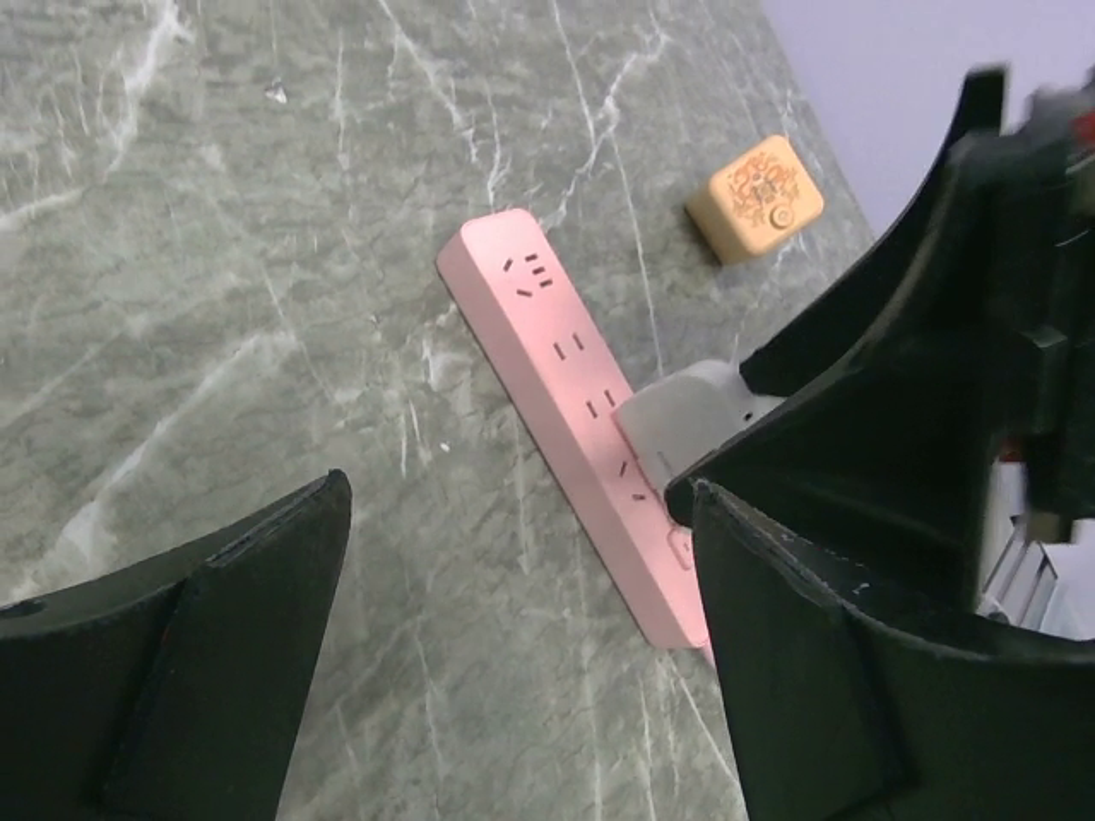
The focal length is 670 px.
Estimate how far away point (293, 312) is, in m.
0.241
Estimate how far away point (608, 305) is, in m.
0.359
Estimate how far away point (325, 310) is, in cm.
25.0
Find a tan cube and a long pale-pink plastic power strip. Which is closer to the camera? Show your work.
Tan cube: pixel (762, 197), depth ≈ 39.5 cm
Long pale-pink plastic power strip: pixel (519, 300), depth ≈ 27.7 cm
Compare the depths: 27.7 < 39.5
Closer to the camera: long pale-pink plastic power strip
